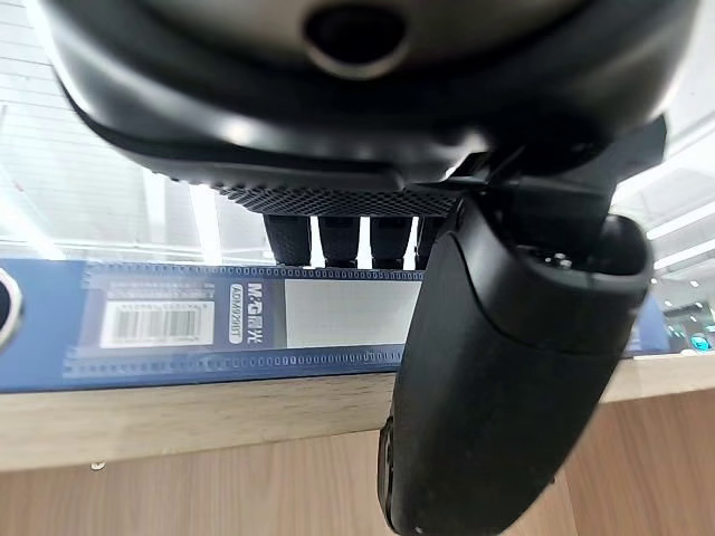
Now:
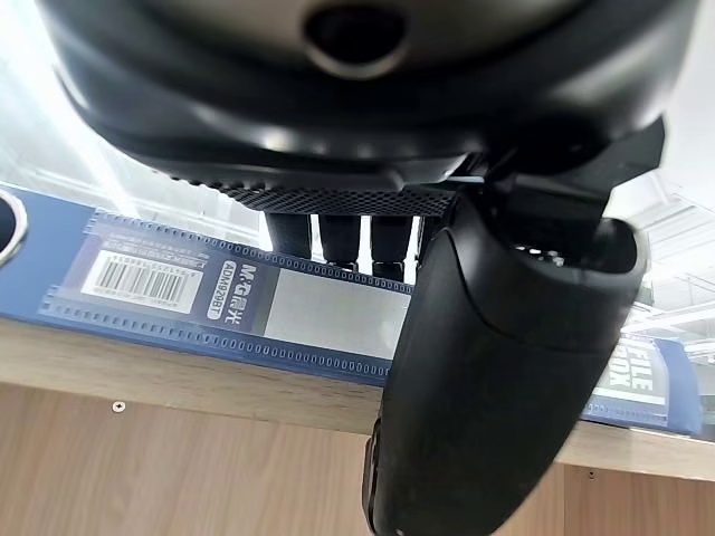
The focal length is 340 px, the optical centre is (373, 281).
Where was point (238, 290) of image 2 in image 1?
[251, 310]
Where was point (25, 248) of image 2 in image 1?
[27, 319]
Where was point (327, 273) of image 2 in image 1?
[329, 276]
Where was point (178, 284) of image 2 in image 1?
[193, 318]
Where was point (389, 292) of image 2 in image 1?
[388, 281]
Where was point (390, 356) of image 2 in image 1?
[404, 339]
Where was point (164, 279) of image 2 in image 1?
[179, 317]
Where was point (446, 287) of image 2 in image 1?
on the gripper
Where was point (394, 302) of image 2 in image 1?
[395, 289]
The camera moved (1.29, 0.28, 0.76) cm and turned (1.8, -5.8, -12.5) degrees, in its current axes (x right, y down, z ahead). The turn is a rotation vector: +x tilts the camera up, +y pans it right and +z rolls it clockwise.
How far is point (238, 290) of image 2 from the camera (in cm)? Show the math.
In image 1: (251, 310)
Lens distortion: small
Corrected for the turn = (251, 310) rotated by (-1.8, 5.8, 12.5) degrees = (284, 297)
Disparity in x = 284 - 238 = 46 px
Pixels from centre = 284 - 373 = -89 px
Depth = (focal length * move right - pixels from centre * move ahead) / disparity = (340 * 1.29 - (-89) * 0.76) / 46 = (438.6 - (-67.64)) / 46 = 506.24 / 46 = 11.0 cm
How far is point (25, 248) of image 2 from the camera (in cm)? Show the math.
In image 1: (27, 319)
Lens distortion: small
Corrected for the turn = (27, 319) rotated by (-1.8, 5.8, 12.5) degrees = (89, 260)
Disparity in x = 89 - 25 = 64 px
Pixels from centre = 89 - 373 = -284 px
Depth = (focal length * move right - pixels from centre * move ahead) / disparity = (340 * 1.29 - (-284) * 0.76) / 64 = (438.6 - (-215.84)) / 64 = 654.44 / 64 = 10.2 cm
